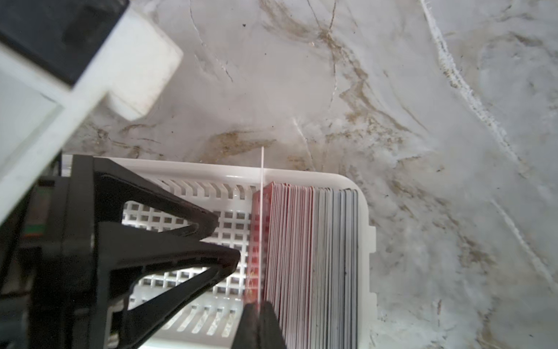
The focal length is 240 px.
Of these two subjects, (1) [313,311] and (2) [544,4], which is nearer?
(1) [313,311]

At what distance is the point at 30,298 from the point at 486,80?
30.2cm

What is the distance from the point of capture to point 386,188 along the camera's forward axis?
0.20m

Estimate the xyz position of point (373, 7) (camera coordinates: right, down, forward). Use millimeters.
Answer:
(83, -139, 229)

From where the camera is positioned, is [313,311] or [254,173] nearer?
[313,311]

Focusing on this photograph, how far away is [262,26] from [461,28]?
0.17 m

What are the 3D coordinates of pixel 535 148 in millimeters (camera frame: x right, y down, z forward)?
(194, -19, 204)

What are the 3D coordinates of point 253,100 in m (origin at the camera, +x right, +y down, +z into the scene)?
(-0.023, -0.059, 0.209)

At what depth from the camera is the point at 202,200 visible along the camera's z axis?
0.19 m

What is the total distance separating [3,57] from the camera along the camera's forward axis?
0.187ft

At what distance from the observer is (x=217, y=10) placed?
22.8 cm

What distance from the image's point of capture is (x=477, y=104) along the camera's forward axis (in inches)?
8.31

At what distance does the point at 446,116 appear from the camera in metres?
0.21

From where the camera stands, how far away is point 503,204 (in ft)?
0.64

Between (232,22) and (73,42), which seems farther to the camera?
(232,22)

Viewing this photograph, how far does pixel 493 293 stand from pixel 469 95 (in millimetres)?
140

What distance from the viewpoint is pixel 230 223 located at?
7.55 inches

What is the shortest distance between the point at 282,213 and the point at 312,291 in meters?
0.04

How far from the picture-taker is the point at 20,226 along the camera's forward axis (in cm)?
7.9

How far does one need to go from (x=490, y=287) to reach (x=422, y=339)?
5.9cm

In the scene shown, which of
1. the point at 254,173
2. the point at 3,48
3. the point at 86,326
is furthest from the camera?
the point at 254,173

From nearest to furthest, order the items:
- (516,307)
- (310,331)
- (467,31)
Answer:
(310,331) → (516,307) → (467,31)

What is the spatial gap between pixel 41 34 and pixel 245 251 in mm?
157
